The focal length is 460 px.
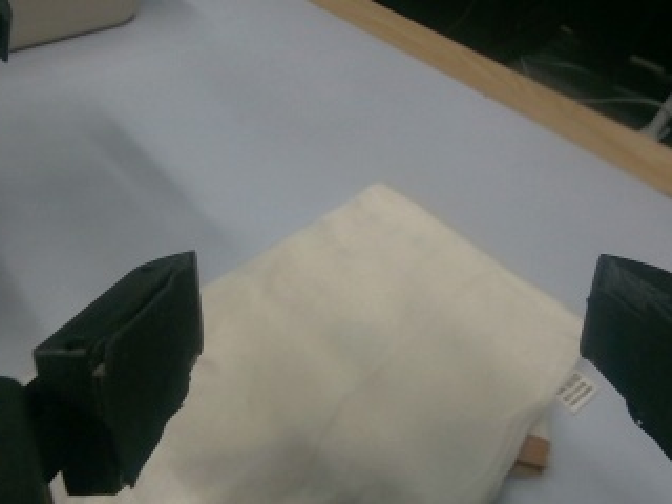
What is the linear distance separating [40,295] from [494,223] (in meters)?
0.239

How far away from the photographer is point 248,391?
7.12 inches

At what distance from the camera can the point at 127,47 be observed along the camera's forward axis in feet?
1.211

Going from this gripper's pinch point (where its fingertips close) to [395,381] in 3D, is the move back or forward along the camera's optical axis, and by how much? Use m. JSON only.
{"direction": "forward", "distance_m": 0.076}

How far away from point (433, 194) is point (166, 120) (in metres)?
0.184

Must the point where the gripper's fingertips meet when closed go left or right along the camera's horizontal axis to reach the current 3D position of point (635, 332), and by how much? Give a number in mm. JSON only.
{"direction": "right", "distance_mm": 40}

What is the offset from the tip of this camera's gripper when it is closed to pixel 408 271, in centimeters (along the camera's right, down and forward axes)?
(2.5, 0.4, 11.6)

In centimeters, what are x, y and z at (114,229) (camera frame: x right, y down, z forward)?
(-11.7, -1.2, 24.3)

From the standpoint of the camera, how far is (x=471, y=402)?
0.182m

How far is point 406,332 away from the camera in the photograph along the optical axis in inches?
8.05

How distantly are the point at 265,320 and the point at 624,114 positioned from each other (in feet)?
5.816

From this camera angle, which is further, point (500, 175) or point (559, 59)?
point (559, 59)

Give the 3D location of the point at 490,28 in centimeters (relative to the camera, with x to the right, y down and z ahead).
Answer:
(53.1, -76.8, 154.7)

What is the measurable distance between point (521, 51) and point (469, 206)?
69.91 inches

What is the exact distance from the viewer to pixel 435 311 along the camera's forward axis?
0.213 metres

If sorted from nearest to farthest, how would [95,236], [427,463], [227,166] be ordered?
[427,463]
[95,236]
[227,166]

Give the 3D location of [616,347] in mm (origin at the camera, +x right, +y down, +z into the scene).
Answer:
(50, 17, 80)

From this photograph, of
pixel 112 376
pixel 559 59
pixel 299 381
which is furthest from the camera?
pixel 559 59

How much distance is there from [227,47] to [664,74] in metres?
1.774

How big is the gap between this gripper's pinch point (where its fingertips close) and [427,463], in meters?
0.091

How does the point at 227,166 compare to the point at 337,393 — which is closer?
the point at 337,393

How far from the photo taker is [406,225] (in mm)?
248

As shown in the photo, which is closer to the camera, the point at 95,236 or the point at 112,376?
the point at 112,376

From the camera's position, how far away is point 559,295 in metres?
0.235

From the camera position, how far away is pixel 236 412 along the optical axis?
0.571ft

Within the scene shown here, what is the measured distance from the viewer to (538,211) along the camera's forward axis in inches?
10.92

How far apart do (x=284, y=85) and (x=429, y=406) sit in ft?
0.873
